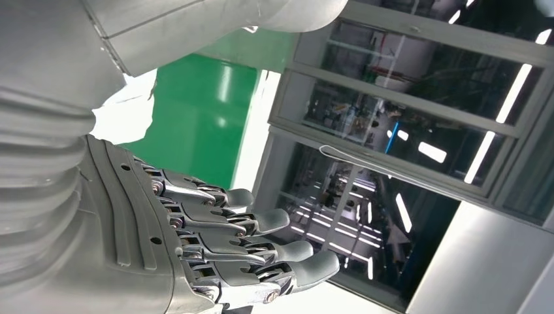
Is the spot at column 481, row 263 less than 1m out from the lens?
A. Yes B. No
B
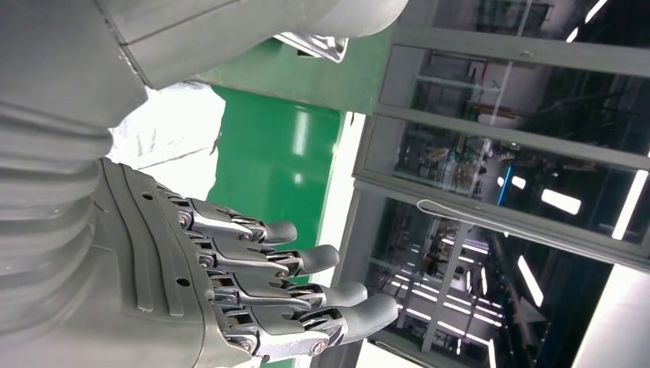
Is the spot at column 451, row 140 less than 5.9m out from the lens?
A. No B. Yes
B
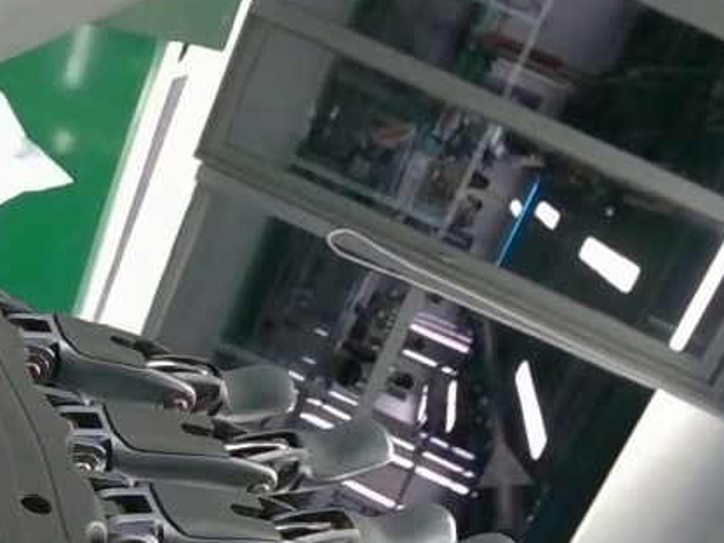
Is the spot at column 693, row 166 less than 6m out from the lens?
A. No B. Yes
B
